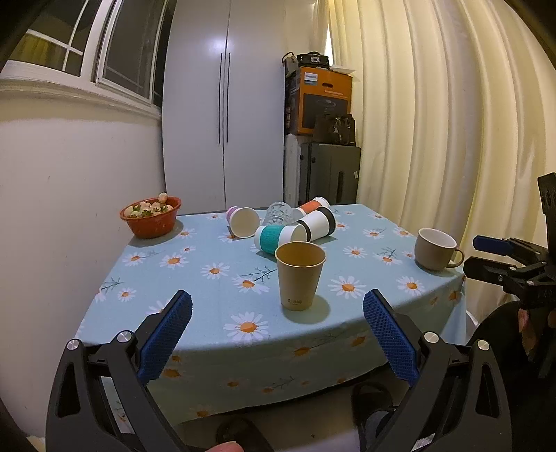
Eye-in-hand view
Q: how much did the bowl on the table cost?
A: i can't tell what the bowl cost from a photo.
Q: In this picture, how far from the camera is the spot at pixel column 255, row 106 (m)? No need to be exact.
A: 1.5 m
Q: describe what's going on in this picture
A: it's a room with a table covered in a flowery cloth, with several cups and a bowl on top. two dark gripper fingers reach in from the bottom, and part of a person holding some black equipment shows at the right edge. behind the table there's a tall grey cabinet and long cream curtains.
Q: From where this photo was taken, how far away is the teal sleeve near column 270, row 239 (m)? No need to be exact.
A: 0.4 m
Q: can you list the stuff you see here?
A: there's a table with a daisy-print cloth, a reddish bowl, a brown cup, a mug, a few cups lying on their sides, a clear container, a tall cabinet, curtains, a window and some cases stacked at the back.
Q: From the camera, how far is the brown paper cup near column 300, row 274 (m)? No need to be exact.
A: 0.3 m
